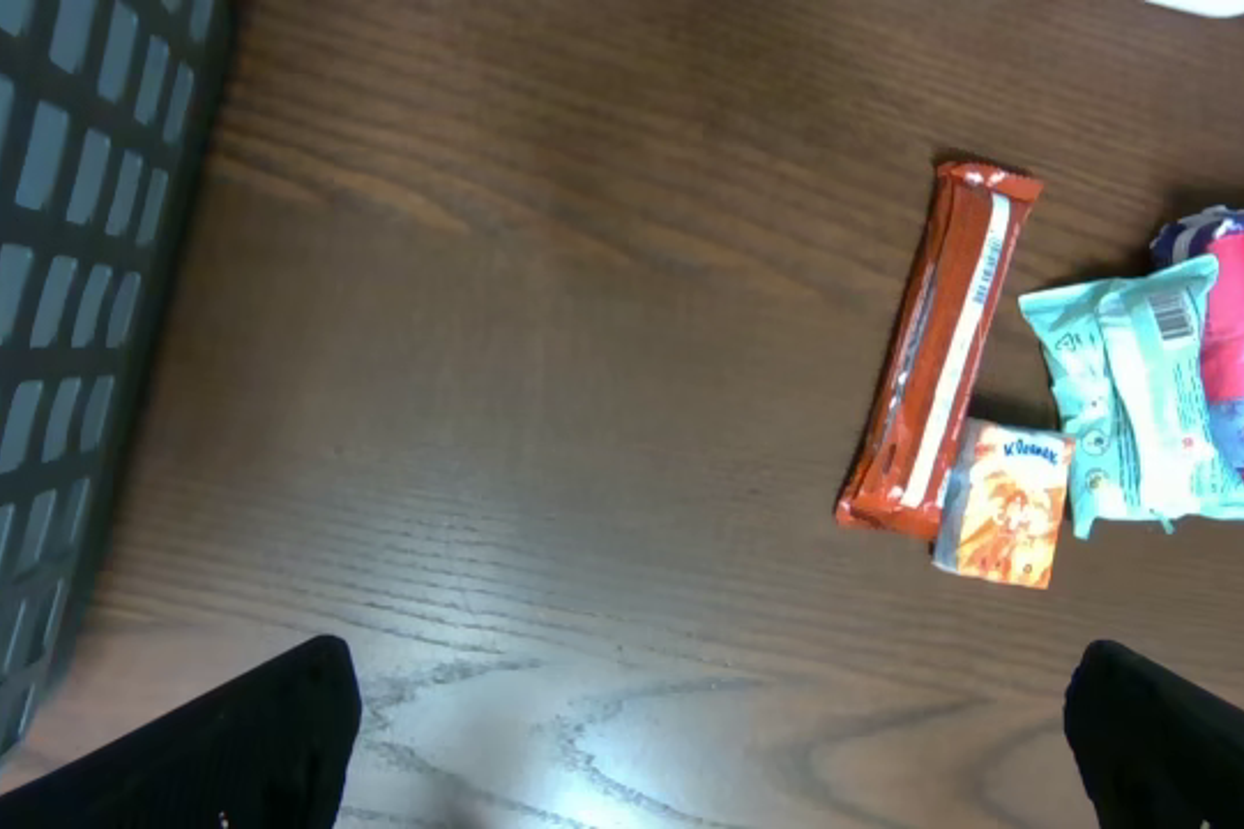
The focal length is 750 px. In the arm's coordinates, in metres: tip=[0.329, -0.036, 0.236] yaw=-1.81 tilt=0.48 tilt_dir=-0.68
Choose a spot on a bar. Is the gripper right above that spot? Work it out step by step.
Bar: at (938, 346)
Where the gripper would land: (586, 479)
Gap right in the image ≈ 0.159 m
Gap up in the image ≈ 0.061 m
Image right, in the arm's axes = (cos(yaw), sin(yaw)) = (cos(-1.81), sin(-1.81)) = (-0.237, -0.972)
Image up, in the arm's axes = (-sin(yaw), cos(yaw)) = (0.972, -0.237)
Move = gap right × image right + gap up × image up = 0.159 × (-0.237, -0.972) + 0.061 × (0.972, -0.237) = (0.022, -0.169) m
Target = tip + move = (0.329, -0.036) + (0.022, -0.169) = (0.351, -0.205) m
Distance to move = √(0.022² + (-0.169)²) = 0.170 m
Lined up (within 0.02 m)? 0.170 ≥ 0.02, so no
